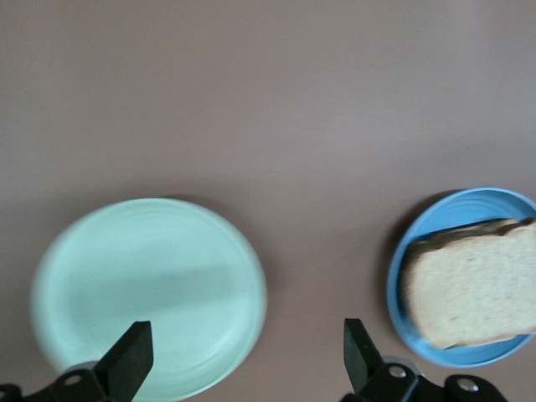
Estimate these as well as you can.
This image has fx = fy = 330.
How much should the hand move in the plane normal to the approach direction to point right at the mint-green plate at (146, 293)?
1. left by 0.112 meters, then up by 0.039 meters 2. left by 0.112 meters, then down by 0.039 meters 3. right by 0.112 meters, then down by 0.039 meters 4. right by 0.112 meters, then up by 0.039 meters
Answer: 2
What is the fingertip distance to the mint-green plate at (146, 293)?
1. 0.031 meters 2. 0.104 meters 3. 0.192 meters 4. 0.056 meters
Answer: 3
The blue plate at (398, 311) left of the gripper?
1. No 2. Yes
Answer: 1
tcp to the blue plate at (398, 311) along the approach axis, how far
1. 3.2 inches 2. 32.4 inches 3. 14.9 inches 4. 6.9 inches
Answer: 4
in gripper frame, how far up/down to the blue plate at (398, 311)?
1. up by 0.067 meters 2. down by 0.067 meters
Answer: 2
